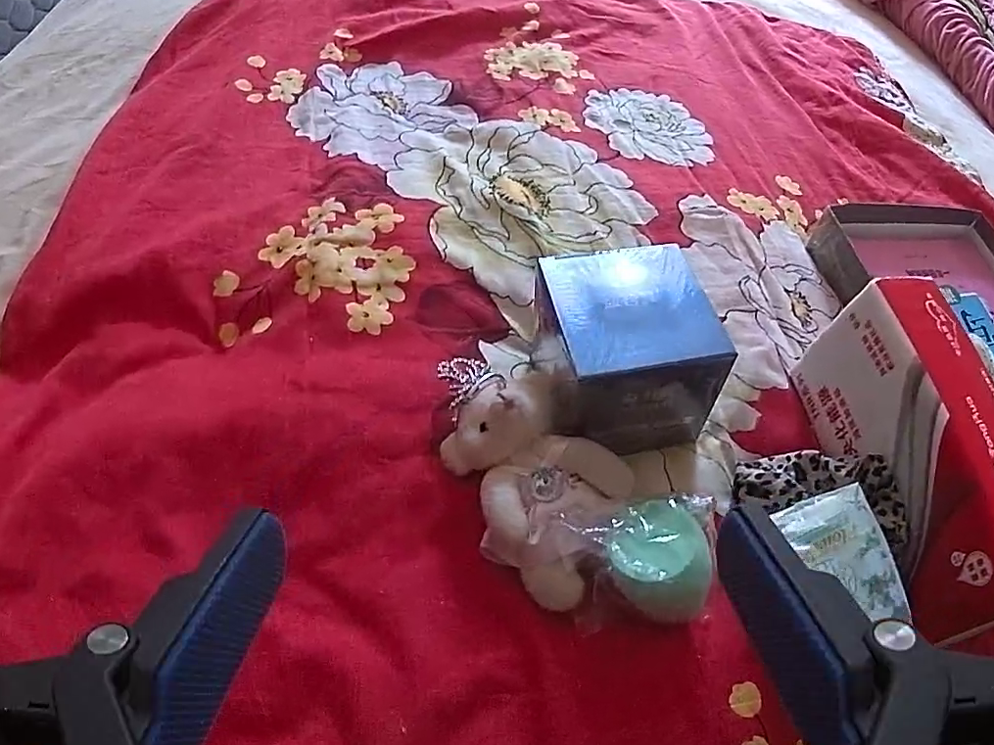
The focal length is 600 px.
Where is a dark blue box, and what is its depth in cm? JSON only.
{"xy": [635, 339], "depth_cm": 25.2}
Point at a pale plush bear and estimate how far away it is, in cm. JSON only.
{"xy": [534, 456], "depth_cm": 25.7}
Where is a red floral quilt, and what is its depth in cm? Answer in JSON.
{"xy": [277, 349], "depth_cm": 29.5}
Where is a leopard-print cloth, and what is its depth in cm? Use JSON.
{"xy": [826, 481], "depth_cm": 26.3}
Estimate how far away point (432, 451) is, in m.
0.273
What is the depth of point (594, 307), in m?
0.263
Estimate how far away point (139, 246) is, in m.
0.304
